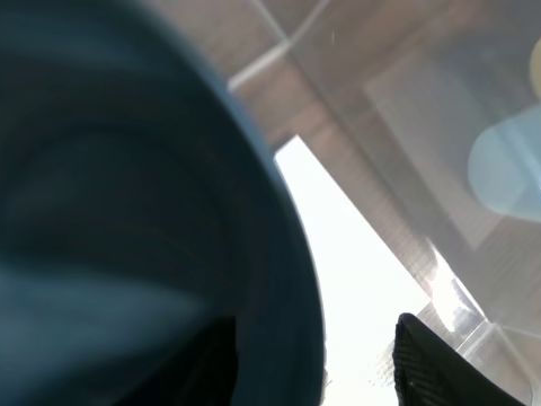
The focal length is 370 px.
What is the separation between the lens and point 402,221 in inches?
8.32

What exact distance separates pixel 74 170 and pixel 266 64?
0.11 m

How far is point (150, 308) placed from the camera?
0.15 meters

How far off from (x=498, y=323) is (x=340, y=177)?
14.3 cm

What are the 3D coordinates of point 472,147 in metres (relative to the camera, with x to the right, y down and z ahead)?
(0.128, -0.035, 0.220)

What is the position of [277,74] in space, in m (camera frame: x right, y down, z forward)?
(0.004, -0.070, 0.200)

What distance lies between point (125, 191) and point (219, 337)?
95mm

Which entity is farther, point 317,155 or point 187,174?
point 317,155

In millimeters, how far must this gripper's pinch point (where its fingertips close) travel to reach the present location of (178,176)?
89

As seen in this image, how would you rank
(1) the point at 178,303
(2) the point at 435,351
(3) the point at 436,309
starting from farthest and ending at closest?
(3) the point at 436,309 > (1) the point at 178,303 > (2) the point at 435,351

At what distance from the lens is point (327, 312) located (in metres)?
0.20

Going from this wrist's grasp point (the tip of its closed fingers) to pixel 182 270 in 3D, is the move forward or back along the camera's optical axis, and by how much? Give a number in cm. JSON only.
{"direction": "forward", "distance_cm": 5.9}

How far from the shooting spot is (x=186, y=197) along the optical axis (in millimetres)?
156

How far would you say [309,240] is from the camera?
0.20 metres

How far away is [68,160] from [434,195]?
7.52 inches

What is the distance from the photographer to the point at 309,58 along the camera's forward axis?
0.20m

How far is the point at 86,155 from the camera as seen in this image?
154 millimetres

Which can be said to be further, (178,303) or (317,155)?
(317,155)

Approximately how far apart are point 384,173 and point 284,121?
0.216 feet

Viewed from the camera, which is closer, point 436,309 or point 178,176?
point 178,176

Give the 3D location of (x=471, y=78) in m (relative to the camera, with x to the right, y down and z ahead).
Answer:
(0.128, -0.079, 0.220)

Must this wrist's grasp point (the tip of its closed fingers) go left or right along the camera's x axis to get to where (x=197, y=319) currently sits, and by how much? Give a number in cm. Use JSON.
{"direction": "left", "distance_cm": 3.8}

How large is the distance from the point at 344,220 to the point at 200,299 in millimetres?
92

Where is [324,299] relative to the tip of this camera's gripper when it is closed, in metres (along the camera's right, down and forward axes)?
(0.021, 0.019, 0.103)

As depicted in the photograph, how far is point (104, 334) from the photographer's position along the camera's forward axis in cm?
14.7

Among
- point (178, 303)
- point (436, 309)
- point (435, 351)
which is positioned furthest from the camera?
point (436, 309)

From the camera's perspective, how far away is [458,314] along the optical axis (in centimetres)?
21.7
